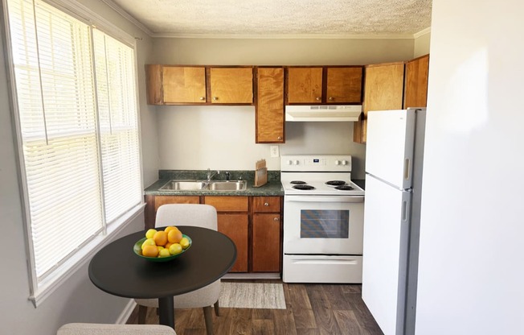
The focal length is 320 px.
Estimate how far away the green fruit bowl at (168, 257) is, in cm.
160.5
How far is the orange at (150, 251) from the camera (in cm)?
156.5
